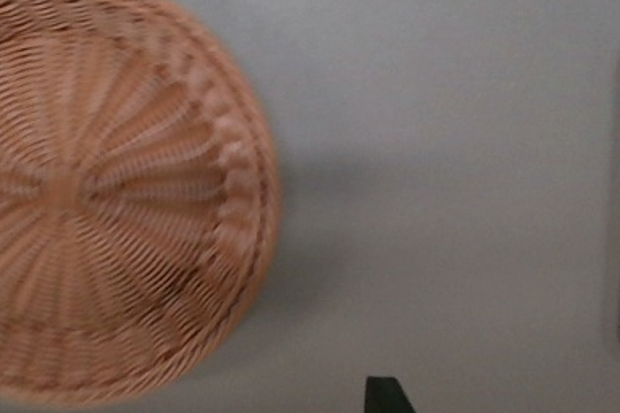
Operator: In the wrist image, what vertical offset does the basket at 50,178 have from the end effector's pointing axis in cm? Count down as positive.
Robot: -1.1
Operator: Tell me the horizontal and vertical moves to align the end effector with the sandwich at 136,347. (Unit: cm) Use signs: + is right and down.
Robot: Sandwich not found
